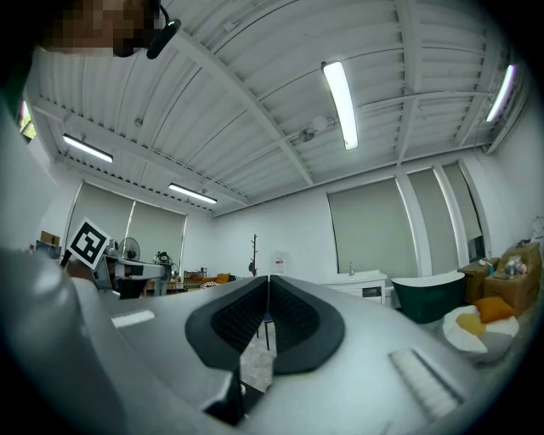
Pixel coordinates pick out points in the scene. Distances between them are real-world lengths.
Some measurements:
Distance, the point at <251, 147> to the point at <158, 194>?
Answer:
They're about 11.4 ft apart.
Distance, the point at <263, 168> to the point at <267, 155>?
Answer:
They're about 1.2 ft apart.
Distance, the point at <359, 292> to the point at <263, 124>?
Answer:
They're about 8.9 ft apart.
